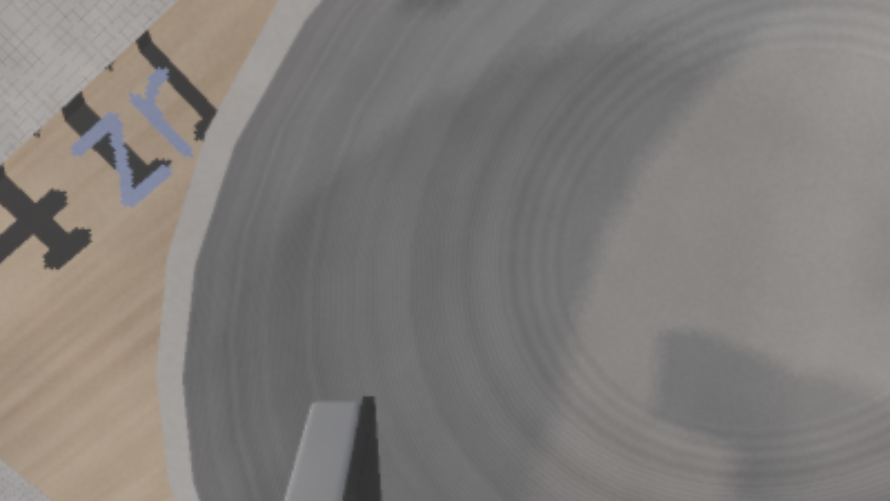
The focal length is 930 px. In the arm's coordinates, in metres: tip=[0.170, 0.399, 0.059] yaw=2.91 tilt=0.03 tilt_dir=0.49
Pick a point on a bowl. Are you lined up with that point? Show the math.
Bowl: at (710, 254)
Going straight down, the gripper lands at: (719, 253)
Gap right in the image ≈ -0.002 m
Gap up in the image ≈ 0.000 m
Image right, in the arm's axes = (cos(yaw), sin(yaw)) = (cos(2.91), sin(2.91)) = (-0.973, 0.230)
Image up, in the arm's axes = (-sin(yaw), cos(yaw)) = (-0.230, -0.973)
Move = gap right × image right + gap up × image up = -0.002 × (-0.973, 0.230) + 0.000 × (-0.230, -0.973) = (0.002, 0.000) m
New position = tip + move = (0.170, 0.399) + (0.002, 0.000) = (0.172, 0.399) m
Distance to move = √(0.002² + 0.000²) = 0.002 m
Lined up (within 0.02 m)? 0.002 < 0.02, so yes
